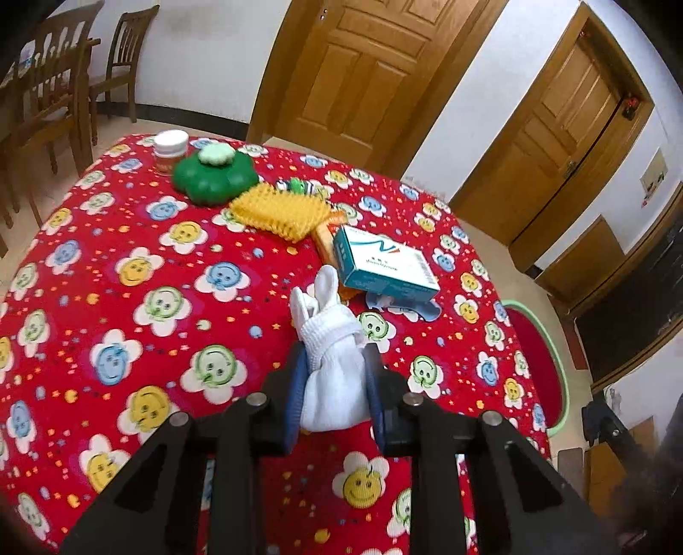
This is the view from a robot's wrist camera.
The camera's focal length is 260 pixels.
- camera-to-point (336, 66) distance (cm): 116
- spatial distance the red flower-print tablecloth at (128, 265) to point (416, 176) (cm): 156
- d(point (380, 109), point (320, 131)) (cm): 41
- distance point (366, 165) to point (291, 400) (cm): 176
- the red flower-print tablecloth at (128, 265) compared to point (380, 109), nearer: red flower-print tablecloth at (128, 265)
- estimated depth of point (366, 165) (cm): 162
